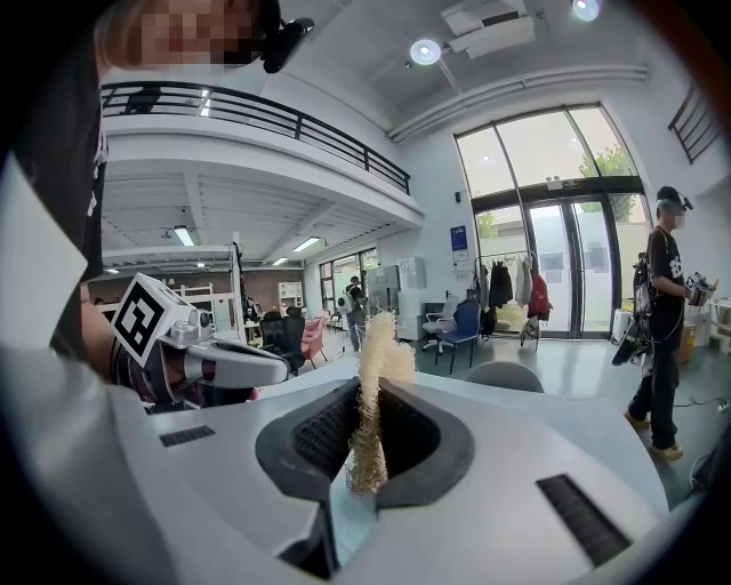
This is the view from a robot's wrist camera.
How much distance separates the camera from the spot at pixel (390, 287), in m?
3.641 m.
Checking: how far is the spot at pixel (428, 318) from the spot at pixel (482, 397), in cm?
261.1 cm.
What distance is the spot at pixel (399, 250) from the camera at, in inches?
153.8 in.
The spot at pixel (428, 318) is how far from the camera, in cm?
296.9 cm.
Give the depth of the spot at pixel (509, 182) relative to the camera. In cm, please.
237.1 cm.
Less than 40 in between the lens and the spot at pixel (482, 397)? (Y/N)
Y.
